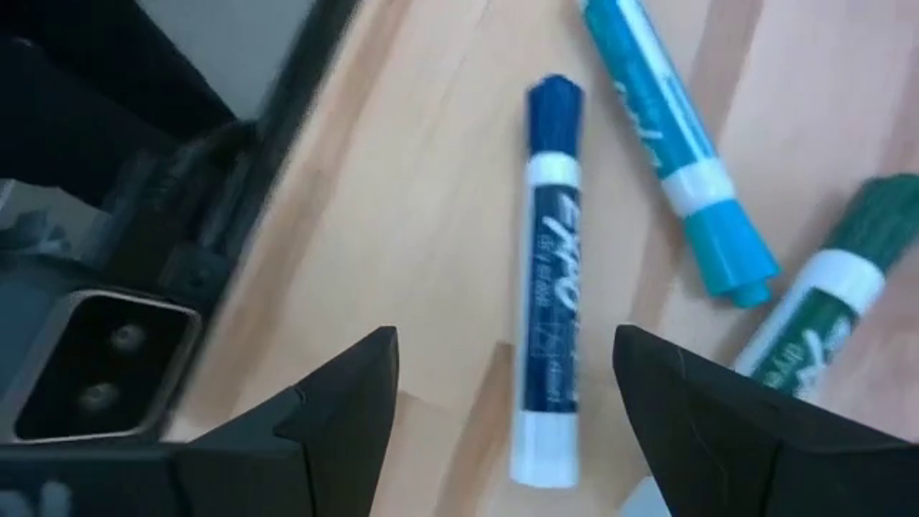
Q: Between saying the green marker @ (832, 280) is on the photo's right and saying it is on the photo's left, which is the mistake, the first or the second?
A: the second
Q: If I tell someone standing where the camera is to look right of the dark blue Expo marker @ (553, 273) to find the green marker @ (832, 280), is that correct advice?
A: yes
